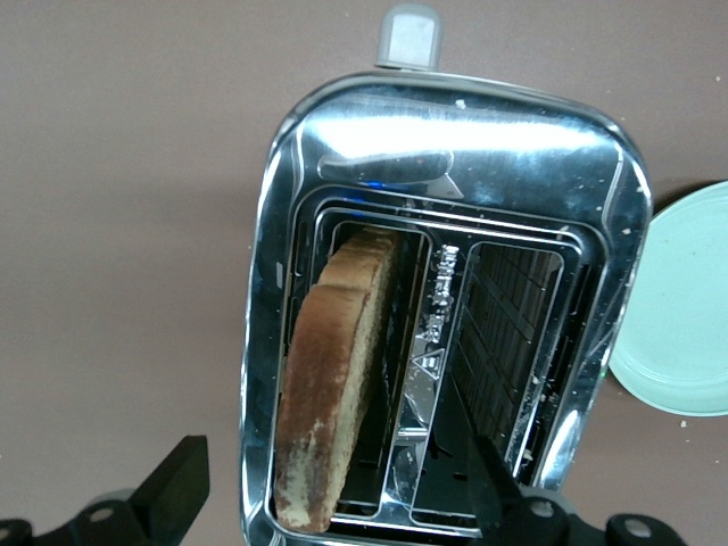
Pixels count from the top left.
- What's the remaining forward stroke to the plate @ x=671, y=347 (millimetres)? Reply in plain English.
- The plate @ x=671, y=347 lies ahead of the gripper tips, along the gripper axis, by 208 mm.
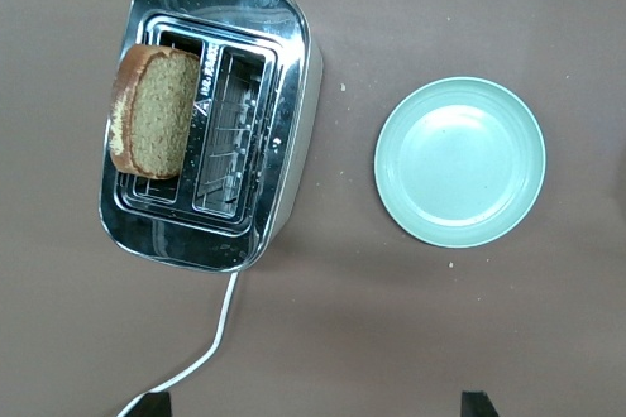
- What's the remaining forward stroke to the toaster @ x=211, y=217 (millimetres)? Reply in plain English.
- The toaster @ x=211, y=217 lies ahead of the gripper tips, along the gripper axis, by 260 mm.
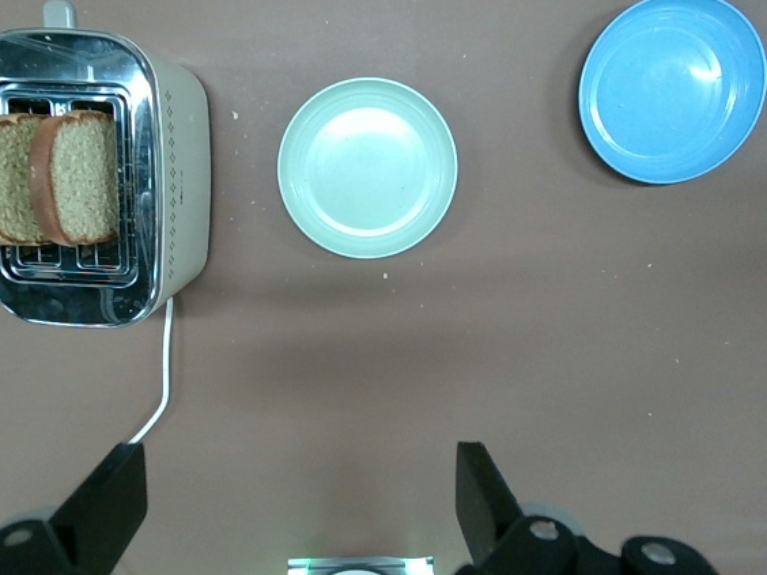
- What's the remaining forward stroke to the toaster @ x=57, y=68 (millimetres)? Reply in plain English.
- The toaster @ x=57, y=68 lies ahead of the gripper tips, along the gripper axis, by 270 mm.
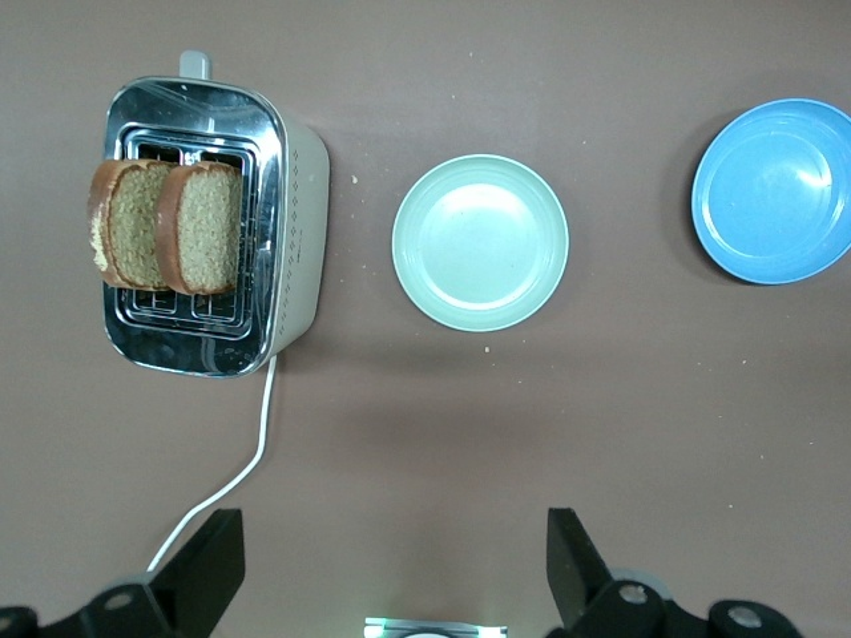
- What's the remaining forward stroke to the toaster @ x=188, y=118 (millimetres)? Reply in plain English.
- The toaster @ x=188, y=118 lies ahead of the gripper tips, along the gripper axis, by 266 mm.
